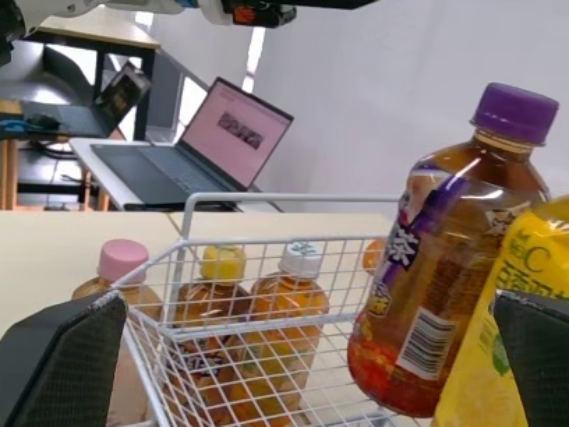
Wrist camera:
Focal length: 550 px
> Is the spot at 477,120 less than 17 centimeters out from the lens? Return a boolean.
False
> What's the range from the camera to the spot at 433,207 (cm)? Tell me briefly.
Roughly 23.6 centimeters from the viewpoint.
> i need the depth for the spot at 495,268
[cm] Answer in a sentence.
I'd estimate 21.1 centimeters.
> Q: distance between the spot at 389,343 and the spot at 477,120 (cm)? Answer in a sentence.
It's about 10.8 centimeters.
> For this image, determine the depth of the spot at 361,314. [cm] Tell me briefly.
Depth: 27.2 centimeters.
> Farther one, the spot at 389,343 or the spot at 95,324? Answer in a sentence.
The spot at 389,343, it's more distant.
